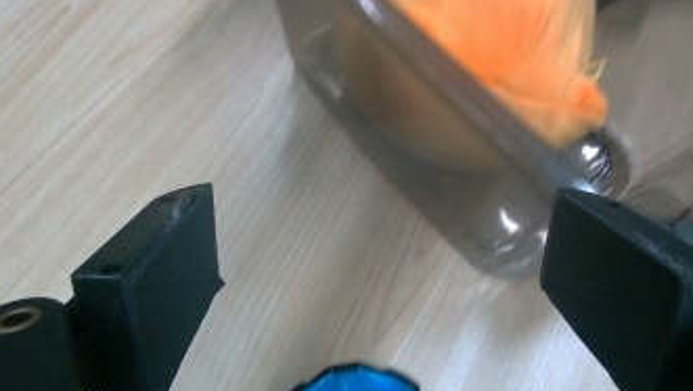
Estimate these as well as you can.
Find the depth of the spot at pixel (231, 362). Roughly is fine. Looks like 22 cm.
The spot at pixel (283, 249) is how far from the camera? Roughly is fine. About 24 cm from the camera.
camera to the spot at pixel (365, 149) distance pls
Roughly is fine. The spot at pixel (365, 149) sits about 27 cm away.
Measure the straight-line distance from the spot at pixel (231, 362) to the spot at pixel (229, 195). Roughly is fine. About 9 cm, straight-line.
